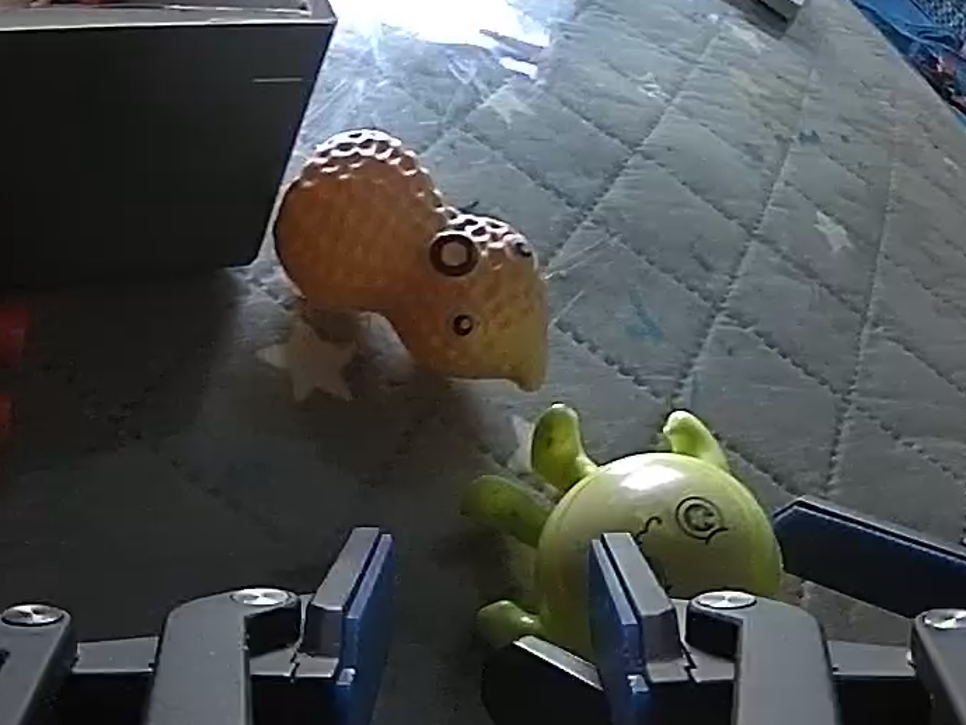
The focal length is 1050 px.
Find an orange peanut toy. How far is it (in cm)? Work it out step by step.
Pixel: (363, 225)
Edges: (289, 188), (546, 323)
Span in pixels = sqrt((546 - 289)^2 + (323 - 188)^2) = 290 px
Real span: about 6.3 cm
Depth = focal length * real span / span in pixels = 1050 * 6.3 / 290 = 22.8 cm
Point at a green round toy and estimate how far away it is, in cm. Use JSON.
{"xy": [698, 529], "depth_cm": 17.6}
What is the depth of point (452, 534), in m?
0.22
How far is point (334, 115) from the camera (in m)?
0.31
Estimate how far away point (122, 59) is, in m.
0.18
